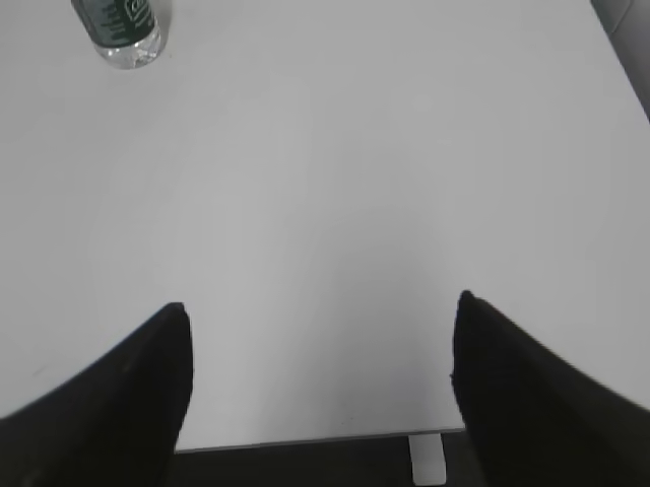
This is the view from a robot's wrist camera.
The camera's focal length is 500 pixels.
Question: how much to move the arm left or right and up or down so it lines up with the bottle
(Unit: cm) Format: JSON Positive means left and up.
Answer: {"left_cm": 16.1, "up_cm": 4.9}

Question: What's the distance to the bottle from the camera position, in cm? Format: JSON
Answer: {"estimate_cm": 42.5}

